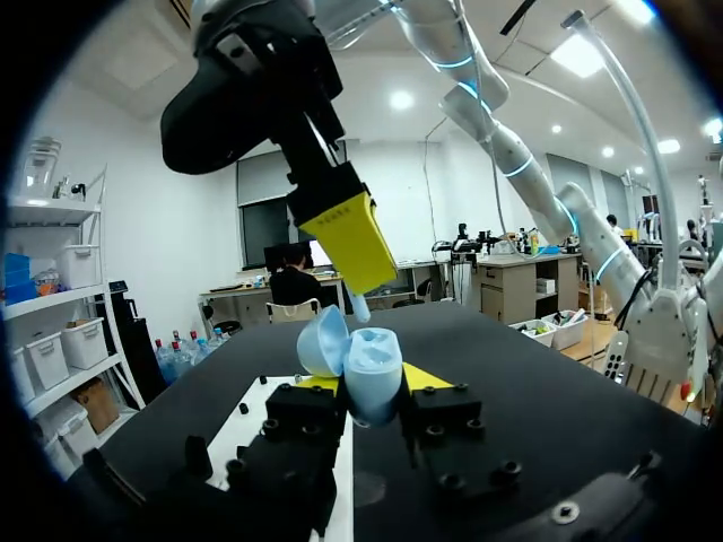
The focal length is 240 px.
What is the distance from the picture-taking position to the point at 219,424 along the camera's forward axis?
0.688 ft

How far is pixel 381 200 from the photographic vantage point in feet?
9.38

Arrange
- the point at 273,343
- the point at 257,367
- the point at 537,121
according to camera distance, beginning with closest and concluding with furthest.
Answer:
the point at 257,367 → the point at 273,343 → the point at 537,121

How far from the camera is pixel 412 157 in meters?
2.85

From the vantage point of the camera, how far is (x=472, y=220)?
274.3 cm

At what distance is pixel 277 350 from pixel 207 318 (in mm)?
2125

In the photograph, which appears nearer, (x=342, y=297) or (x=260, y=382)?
(x=260, y=382)

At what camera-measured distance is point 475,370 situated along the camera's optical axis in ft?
1.00

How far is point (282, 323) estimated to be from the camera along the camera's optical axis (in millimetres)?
689

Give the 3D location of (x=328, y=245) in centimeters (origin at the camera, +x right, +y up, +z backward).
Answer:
(-1.6, 1.1, -8.5)

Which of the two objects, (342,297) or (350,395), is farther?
(342,297)

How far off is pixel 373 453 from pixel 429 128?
3.25 metres

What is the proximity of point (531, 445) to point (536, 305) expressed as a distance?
81.99 inches

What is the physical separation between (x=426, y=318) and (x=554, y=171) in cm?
412.1

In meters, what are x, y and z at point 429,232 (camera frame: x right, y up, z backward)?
(0.717, 0.544, -2.879)

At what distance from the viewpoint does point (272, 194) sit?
2898 mm

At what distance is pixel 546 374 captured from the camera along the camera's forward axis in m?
0.24

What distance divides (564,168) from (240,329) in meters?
5.36

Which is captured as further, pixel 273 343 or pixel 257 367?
pixel 273 343

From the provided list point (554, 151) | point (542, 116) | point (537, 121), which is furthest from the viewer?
point (554, 151)

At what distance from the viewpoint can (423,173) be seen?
2.87 metres

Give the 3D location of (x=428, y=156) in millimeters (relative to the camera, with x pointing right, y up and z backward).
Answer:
(768, 1626, -2892)

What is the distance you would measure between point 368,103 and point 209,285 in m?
2.77
